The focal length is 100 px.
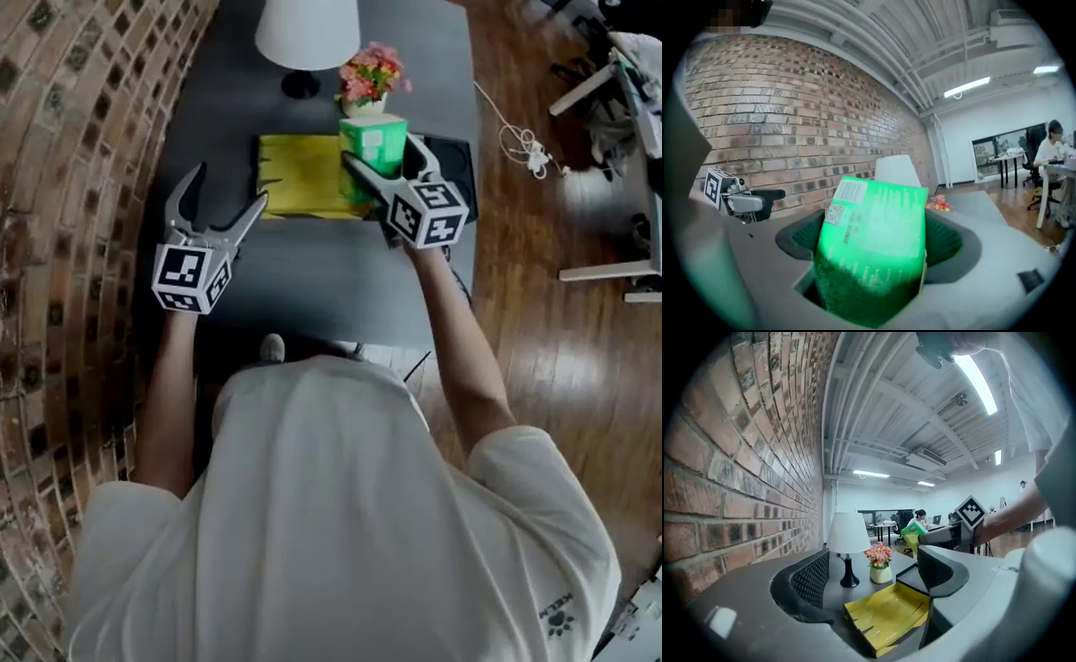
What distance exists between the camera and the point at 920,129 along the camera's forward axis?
8.111 feet

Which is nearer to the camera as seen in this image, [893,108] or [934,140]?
[893,108]

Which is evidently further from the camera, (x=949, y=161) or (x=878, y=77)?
(x=949, y=161)

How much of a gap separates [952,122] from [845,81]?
351.5 centimetres

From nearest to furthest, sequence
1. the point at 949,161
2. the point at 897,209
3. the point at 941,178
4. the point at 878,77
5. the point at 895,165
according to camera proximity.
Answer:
1. the point at 897,209
2. the point at 895,165
3. the point at 878,77
4. the point at 949,161
5. the point at 941,178

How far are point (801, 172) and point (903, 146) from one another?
128.2 cm

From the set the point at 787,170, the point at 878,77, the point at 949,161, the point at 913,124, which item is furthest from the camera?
the point at 949,161

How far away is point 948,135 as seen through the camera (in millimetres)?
2707

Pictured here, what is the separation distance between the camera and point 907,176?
33.3 cm

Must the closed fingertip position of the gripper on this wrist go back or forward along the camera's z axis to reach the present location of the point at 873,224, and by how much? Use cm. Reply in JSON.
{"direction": "back", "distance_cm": 3.9}

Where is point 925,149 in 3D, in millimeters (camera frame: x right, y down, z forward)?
(1429, -348, 2356)

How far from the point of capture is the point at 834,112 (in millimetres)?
637

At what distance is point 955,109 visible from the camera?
2.389m

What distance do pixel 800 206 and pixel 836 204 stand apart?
49.0 centimetres

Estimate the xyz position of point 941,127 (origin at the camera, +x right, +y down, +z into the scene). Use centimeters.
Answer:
(245.6, -123.8, 281.6)

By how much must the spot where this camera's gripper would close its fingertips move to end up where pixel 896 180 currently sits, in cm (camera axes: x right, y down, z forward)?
(9.7, 0.6, 22.0)

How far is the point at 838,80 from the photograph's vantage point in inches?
27.71

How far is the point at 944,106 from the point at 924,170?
6.886ft

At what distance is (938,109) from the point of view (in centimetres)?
234.4

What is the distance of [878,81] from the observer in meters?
1.279

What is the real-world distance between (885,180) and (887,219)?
282 millimetres

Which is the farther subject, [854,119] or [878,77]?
[878,77]

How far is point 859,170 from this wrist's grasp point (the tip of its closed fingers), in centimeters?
61.2

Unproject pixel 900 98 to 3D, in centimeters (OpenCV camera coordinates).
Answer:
(63.7, -138.6, 180.8)

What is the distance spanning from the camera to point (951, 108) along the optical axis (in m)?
2.179

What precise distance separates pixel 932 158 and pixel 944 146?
1.900 feet

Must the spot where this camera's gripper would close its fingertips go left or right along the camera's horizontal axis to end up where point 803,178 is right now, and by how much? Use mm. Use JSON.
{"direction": "left", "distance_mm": 336}
